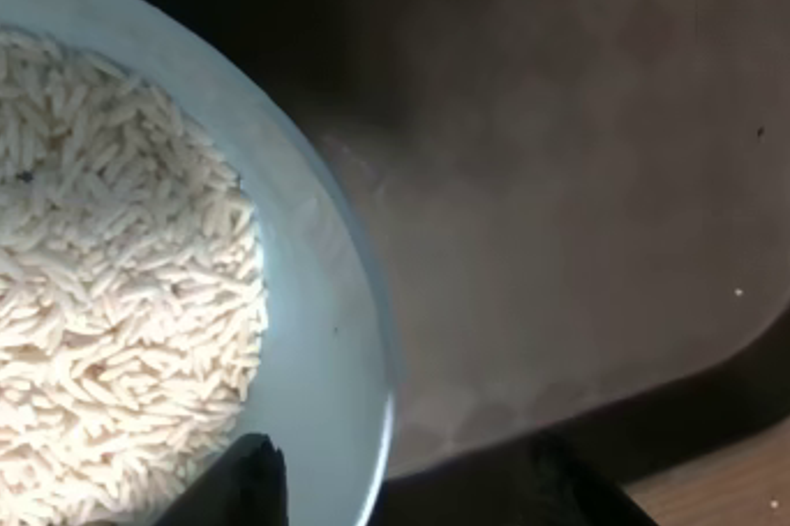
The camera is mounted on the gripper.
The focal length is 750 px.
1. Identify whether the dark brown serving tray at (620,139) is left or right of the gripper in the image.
right
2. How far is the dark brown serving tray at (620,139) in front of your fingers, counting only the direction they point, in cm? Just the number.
7.4
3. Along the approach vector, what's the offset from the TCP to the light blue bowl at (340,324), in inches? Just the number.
1.0
